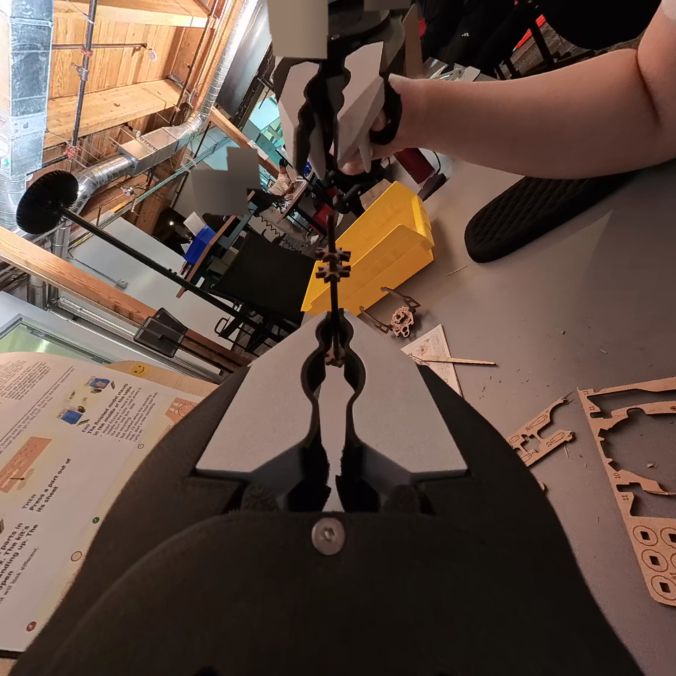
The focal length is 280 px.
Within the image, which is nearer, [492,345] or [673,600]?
[673,600]

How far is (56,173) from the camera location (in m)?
1.506

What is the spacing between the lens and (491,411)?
28.9cm

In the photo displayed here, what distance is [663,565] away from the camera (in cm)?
16.2

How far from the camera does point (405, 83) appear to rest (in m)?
0.240

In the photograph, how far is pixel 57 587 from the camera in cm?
28.6

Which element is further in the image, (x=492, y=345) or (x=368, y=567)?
(x=492, y=345)

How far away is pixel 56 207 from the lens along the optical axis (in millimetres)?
1583

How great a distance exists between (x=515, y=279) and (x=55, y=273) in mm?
3386

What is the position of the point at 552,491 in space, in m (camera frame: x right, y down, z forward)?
(0.166, 0.118, 0.219)

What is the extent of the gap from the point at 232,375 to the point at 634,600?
0.851ft

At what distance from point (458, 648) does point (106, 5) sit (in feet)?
15.494

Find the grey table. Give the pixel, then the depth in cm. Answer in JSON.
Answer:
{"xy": [549, 310], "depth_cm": 30.1}

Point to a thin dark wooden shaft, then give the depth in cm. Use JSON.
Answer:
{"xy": [332, 293], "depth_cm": 12.2}

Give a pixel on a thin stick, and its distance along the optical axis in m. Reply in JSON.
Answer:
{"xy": [461, 361], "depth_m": 0.345}

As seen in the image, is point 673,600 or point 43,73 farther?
point 43,73

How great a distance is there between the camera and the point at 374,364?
9.6 cm

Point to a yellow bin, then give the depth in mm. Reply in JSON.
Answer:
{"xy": [383, 256], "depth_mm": 513}

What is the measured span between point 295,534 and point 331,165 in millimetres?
289

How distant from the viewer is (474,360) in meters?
0.338

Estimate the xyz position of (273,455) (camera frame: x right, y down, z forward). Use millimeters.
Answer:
(-15, 28, 67)
